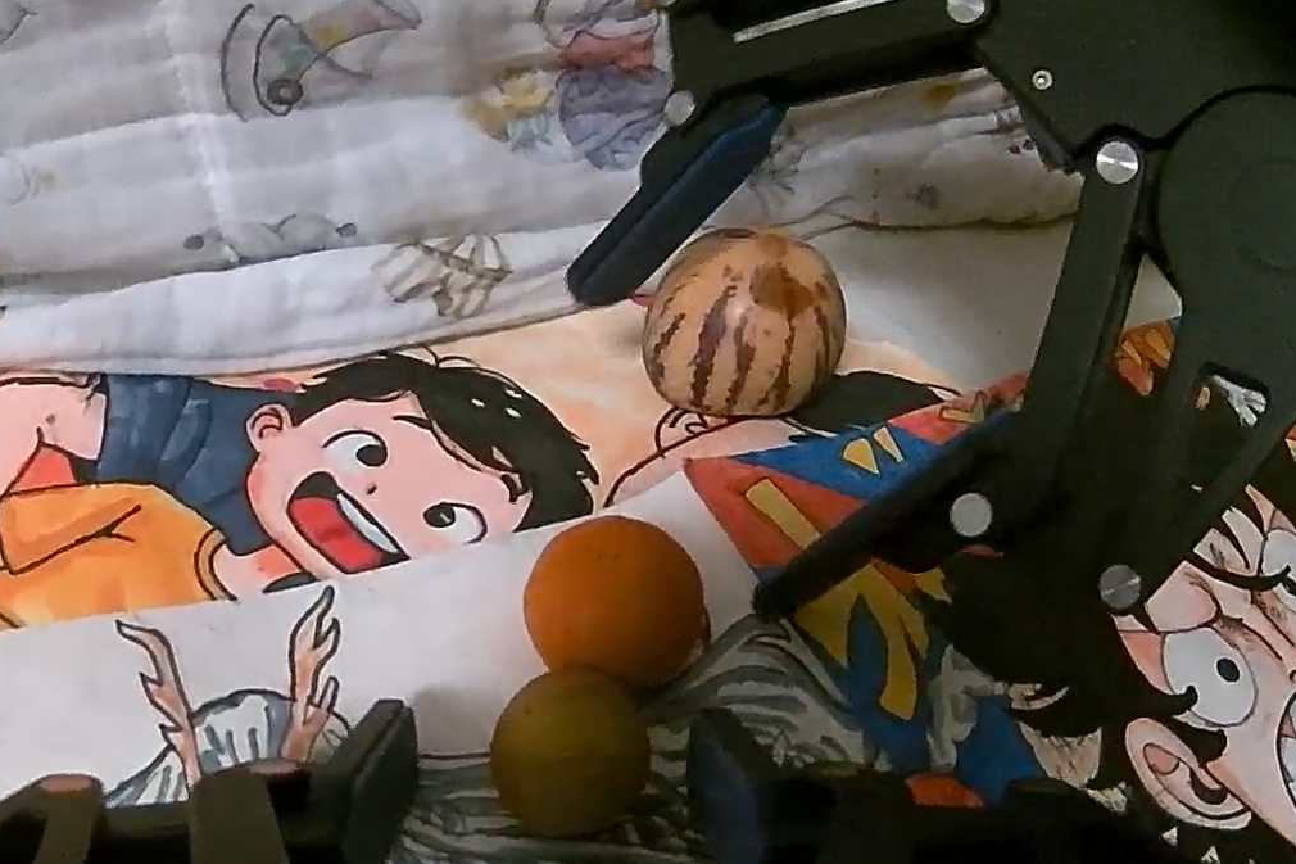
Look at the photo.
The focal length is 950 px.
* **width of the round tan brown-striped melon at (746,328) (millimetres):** 51
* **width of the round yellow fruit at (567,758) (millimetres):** 26
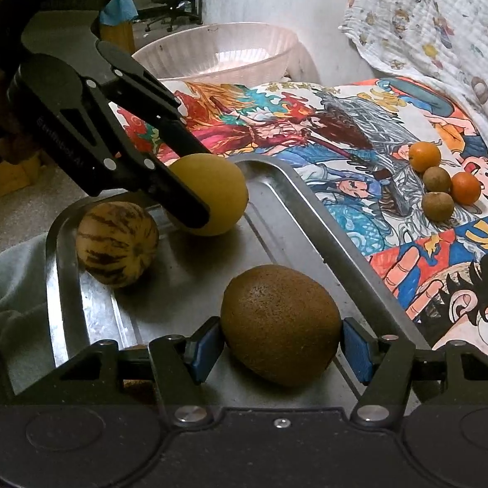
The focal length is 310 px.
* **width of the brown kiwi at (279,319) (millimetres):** 58
